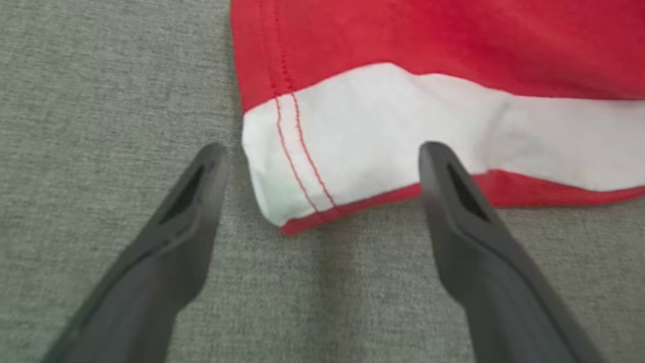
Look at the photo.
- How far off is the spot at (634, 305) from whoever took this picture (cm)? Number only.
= 15.1
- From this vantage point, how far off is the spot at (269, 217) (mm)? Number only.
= 122
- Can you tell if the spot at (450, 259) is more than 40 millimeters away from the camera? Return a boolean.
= true
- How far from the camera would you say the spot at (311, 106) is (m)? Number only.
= 0.131
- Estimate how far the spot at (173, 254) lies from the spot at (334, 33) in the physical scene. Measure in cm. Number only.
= 8.5
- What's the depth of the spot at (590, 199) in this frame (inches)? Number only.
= 6.5
